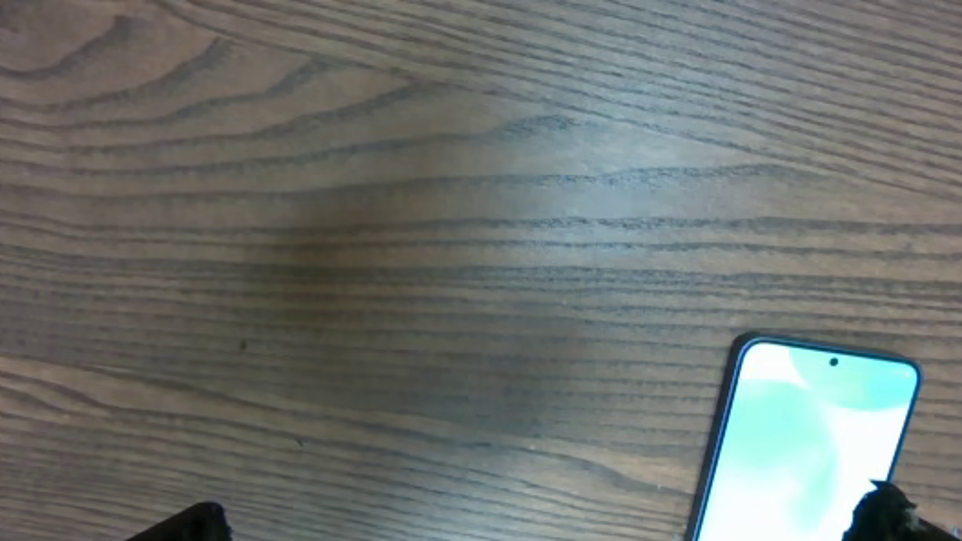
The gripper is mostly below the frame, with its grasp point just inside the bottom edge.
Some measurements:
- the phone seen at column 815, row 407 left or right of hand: right
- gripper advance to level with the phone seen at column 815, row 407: 12.2 centimeters
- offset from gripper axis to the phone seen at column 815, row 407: right by 11.2 centimeters / down by 5.5 centimeters
